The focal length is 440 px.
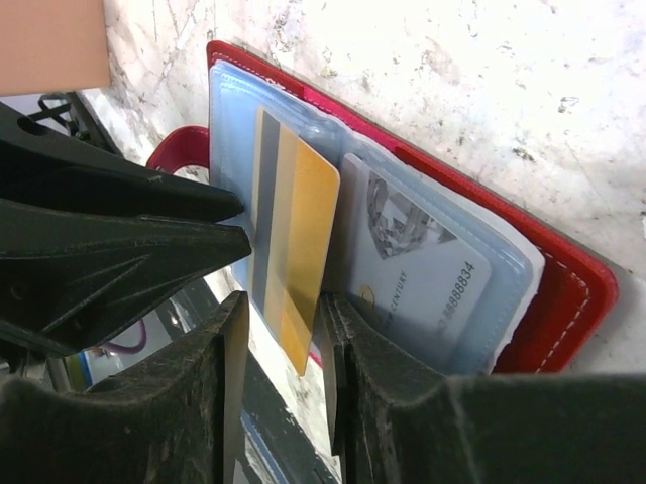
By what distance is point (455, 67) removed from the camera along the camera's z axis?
0.097 metres

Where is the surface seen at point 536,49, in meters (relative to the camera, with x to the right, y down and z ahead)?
(0.040, -0.036, 0.083)

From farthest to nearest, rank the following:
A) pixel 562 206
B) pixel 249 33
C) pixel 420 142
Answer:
pixel 249 33, pixel 420 142, pixel 562 206

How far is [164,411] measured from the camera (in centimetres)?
5.8

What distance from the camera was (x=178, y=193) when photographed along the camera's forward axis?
16.6 centimetres

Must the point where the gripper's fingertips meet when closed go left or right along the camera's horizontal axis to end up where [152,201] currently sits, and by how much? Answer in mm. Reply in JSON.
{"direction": "left", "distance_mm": 53}

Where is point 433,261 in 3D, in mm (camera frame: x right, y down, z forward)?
(26, 5, 105)

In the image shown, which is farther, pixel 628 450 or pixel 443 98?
pixel 443 98

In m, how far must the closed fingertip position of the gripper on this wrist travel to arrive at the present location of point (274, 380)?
0.097

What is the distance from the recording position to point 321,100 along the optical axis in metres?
0.132

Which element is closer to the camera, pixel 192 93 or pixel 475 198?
pixel 475 198

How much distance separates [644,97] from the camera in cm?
7.3

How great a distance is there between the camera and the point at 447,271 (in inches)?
4.03

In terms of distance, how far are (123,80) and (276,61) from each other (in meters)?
0.195

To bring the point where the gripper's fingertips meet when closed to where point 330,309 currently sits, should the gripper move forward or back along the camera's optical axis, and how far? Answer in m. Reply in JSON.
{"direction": "back", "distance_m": 0.021}

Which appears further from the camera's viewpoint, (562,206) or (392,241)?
(392,241)

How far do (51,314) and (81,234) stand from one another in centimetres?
3.8

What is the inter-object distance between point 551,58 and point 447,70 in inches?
0.90

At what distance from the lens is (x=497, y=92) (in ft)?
0.301

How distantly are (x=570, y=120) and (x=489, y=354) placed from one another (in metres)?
0.051

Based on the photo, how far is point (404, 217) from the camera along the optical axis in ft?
0.360

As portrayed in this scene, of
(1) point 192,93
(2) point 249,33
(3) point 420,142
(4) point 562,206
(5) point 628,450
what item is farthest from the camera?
(1) point 192,93

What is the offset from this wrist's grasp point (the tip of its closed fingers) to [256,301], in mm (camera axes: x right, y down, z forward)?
(-16, 6, 39)

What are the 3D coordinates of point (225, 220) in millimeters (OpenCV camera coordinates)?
(-43, -10, 191)

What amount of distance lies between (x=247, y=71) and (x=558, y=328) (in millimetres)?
127

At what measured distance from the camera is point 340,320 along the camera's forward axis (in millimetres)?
114

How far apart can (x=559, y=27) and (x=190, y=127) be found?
0.146 meters
